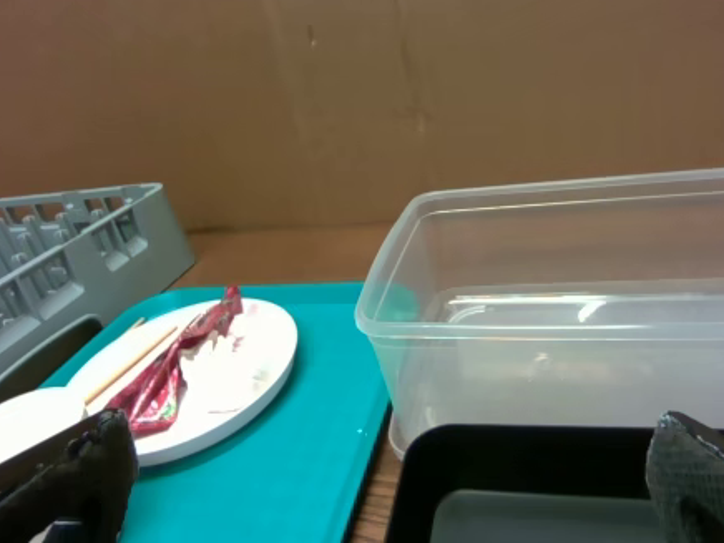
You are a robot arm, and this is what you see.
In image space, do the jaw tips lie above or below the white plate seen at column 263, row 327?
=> Below.
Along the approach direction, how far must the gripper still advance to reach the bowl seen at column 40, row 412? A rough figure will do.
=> 15 centimeters.
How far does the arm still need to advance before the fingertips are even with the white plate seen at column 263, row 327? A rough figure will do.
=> 32 centimeters.
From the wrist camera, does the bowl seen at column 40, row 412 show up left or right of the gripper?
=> Left.
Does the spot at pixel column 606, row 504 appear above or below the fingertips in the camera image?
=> Below.
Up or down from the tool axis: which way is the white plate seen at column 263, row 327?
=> Down.
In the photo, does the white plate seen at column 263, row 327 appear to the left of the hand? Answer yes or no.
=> Yes.
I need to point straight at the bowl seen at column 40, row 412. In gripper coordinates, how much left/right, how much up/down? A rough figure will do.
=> 19 centimeters left / 13 centimeters down.
